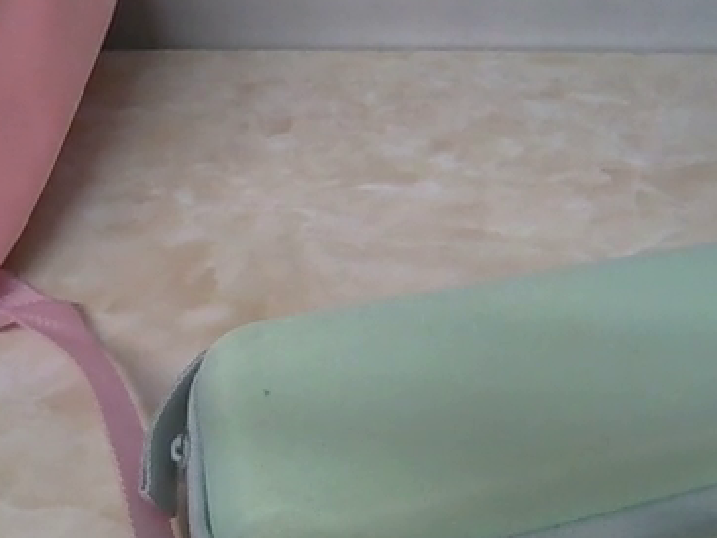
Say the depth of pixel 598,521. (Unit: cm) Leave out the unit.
16.0
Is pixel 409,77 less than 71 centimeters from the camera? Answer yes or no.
Yes
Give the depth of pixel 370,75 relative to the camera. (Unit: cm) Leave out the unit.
40.7
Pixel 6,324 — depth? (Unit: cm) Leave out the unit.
28.3
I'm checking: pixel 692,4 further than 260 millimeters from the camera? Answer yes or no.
Yes
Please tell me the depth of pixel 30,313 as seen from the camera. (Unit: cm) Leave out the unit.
28.2
